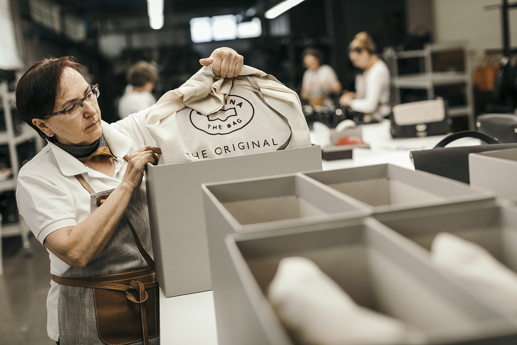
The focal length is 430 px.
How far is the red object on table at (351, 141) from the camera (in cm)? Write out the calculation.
Endpoints: (335, 144), (363, 142)
Actual size ≈ 17.9 cm
Apparent size = √((363 − 335)² + (144 − 142)²) = 28 px
Distance from the camera = focal length × actual size ÷ apparent size = 430 × 17.9 ÷ 28 = 274.9 cm
